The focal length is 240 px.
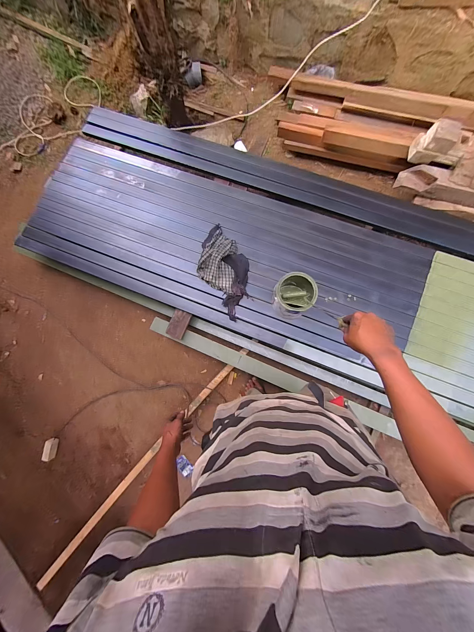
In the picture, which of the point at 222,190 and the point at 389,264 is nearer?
the point at 389,264

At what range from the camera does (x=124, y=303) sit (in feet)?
4.922

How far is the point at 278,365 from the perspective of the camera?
4.224ft

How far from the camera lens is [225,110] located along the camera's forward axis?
1661mm

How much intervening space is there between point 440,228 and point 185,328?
1.546 m

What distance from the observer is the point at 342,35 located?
1.359 metres

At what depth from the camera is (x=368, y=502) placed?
0.220 meters

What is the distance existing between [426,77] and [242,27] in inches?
45.77

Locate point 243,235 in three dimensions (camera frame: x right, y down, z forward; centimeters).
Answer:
(3.2, -41.8, 123.2)

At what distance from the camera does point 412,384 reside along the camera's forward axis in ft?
1.278

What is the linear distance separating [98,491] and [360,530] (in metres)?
1.644

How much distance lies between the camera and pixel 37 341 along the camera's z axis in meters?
1.456

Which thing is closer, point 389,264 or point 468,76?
point 389,264

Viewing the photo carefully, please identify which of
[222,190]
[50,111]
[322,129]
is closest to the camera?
[222,190]

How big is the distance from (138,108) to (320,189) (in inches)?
57.12

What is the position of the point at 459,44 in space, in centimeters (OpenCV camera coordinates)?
(115.2, -140.6, 123.2)

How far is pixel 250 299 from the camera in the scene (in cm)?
116.7

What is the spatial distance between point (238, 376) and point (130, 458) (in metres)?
0.770

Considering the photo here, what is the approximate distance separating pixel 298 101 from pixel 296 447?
1910mm

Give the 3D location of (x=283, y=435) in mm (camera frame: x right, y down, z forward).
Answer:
(69, 177, 350)

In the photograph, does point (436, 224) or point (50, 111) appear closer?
point (436, 224)

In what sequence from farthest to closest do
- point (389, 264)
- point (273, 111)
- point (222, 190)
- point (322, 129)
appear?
point (273, 111)
point (322, 129)
point (222, 190)
point (389, 264)

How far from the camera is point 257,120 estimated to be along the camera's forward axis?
163.6cm
